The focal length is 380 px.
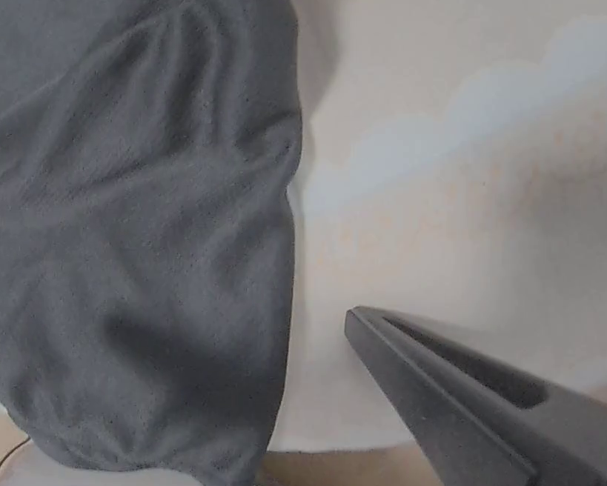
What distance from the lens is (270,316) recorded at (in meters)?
0.104

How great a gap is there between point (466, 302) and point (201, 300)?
0.067m

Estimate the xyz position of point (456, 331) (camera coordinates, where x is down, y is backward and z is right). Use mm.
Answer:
(22, -97, 37)

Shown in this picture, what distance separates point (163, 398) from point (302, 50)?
11.1 cm

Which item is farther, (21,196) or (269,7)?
(21,196)

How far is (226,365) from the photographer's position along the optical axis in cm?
10.5

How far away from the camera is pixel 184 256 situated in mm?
108

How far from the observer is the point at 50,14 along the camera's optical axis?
14.7 cm

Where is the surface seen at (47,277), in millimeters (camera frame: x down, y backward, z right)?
(17, -117, -87)

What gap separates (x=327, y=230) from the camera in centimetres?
10.4

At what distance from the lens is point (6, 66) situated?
150mm

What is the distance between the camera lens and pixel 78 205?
11.5 cm

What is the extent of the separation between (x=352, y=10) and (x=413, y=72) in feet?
0.095

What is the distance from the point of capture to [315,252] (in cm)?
10.5

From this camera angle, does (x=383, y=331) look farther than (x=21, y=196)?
No

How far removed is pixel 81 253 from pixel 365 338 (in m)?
0.089

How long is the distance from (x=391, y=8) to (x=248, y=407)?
119mm

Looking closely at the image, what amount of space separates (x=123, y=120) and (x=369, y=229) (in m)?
0.079

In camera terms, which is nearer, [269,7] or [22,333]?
[269,7]

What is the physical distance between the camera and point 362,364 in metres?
0.104

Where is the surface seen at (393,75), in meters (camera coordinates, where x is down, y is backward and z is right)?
(-0.044, -0.103, 0.027)
